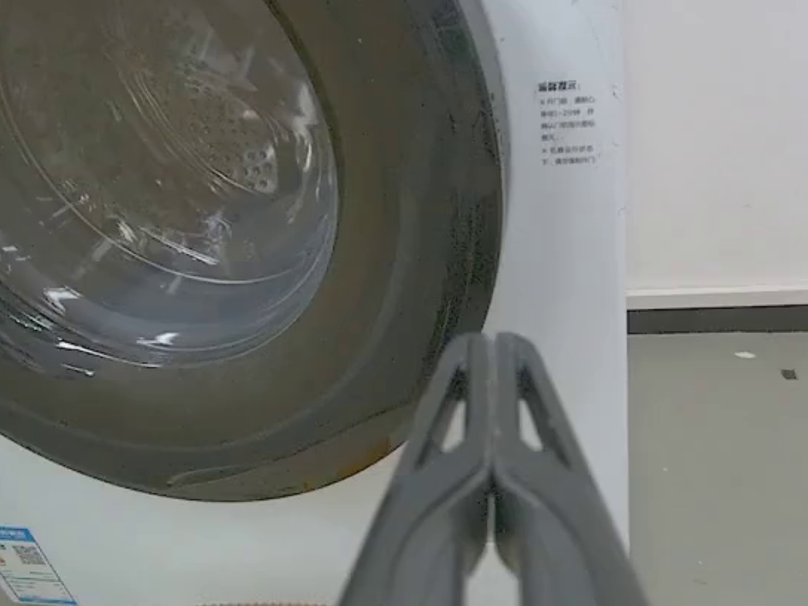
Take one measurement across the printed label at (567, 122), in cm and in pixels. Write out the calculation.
Actual size ≈ 4.5 cm
Edge pixels: (566, 78), (569, 164)
Size in pixels = √((569 - 566)² + (164 - 78)²) = 86 px
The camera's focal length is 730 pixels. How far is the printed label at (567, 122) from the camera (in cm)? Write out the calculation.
Depth = focal length · actual size / size in pixels = 730 · 4.5 / 86 = 38.2 cm
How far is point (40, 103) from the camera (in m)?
0.481
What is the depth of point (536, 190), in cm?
41.4
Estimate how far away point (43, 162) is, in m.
0.507
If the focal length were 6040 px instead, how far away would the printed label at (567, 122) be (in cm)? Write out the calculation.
Depth = focal length · actual size / size in pixels = 6040 · 4.5 / 86 = 316.0 cm
